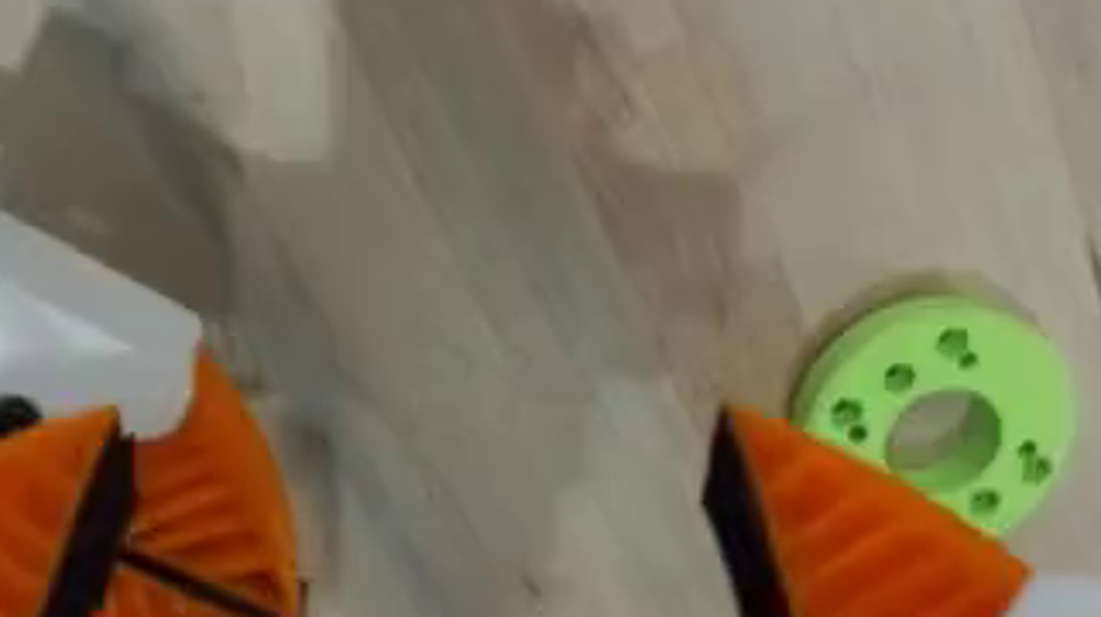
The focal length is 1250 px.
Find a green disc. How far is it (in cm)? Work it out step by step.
Position in the image: (938, 385)
Edge pixels: (840, 333), (1065, 460)
Apparent size = √((1065 - 840)² + (460 - 333)²) = 258 px
Actual size ≈ 8.6 cm
Distance = focal length × actual size / apparent size = 1250 × 8.6 / 258 = 41.7 cm
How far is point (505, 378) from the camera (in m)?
0.41
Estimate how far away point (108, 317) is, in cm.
21.9
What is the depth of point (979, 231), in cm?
39.7
